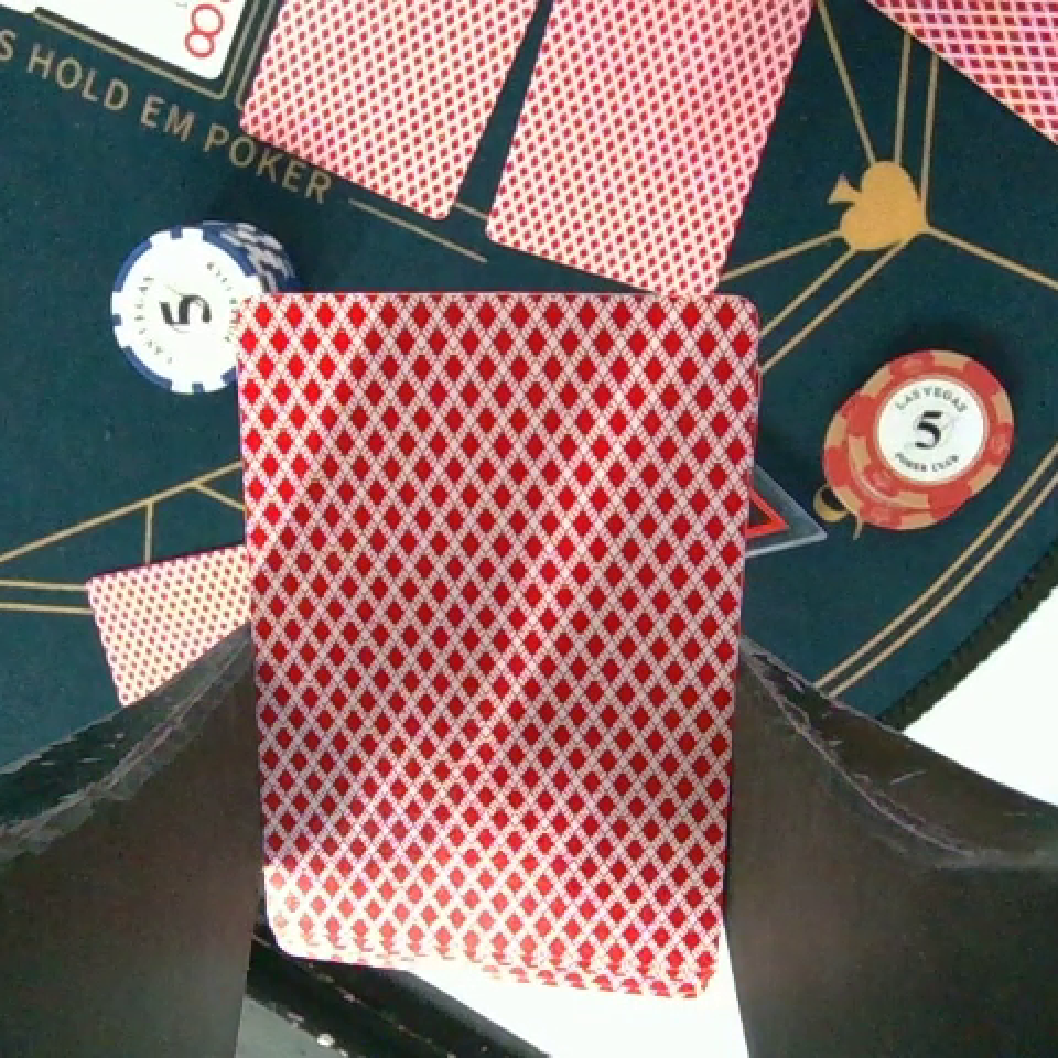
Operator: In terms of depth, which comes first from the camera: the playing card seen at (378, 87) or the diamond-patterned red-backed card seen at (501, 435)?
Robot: the diamond-patterned red-backed card
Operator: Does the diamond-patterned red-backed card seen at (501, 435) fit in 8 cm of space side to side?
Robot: yes
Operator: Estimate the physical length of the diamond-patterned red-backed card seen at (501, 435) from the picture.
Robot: 9.0 cm
